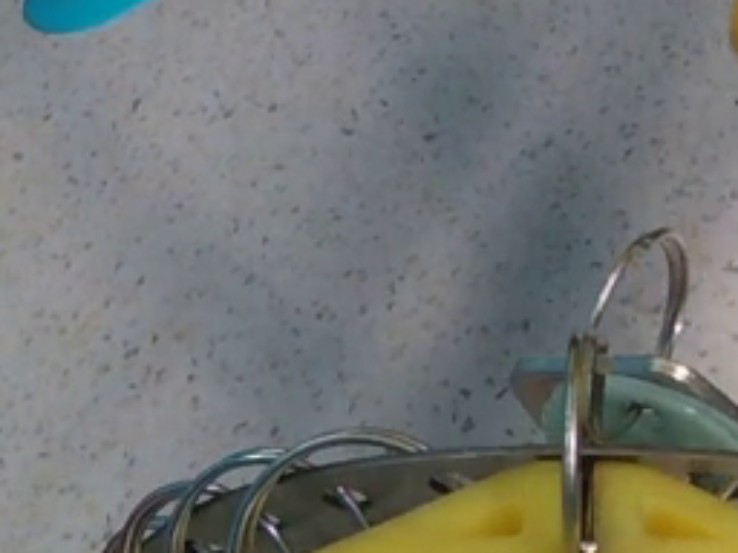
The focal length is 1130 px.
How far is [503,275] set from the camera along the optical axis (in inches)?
12.58

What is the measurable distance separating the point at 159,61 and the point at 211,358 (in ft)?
0.512

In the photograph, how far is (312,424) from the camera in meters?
0.312

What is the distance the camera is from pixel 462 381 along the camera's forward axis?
0.302 meters

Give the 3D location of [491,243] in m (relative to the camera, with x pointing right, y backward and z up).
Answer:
(0.036, -0.328, 0.010)

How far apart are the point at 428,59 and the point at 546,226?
0.096 meters

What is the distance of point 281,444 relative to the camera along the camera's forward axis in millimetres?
312

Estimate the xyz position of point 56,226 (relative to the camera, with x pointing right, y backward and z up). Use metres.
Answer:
(-0.104, -0.406, 0.019)

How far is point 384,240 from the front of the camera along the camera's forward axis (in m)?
0.344

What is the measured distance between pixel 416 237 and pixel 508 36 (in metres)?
0.090

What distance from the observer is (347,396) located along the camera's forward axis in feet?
1.030

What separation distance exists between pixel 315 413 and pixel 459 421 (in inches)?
1.65

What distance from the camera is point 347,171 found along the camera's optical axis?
0.370 meters

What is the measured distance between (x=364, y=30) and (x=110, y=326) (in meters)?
0.138

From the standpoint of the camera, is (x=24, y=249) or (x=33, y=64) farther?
(x=33, y=64)

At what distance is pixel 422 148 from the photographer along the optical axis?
1.195ft

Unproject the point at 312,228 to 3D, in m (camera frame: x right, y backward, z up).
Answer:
(-0.017, -0.359, 0.015)

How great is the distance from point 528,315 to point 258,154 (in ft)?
0.420

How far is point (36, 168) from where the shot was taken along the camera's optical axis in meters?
0.432
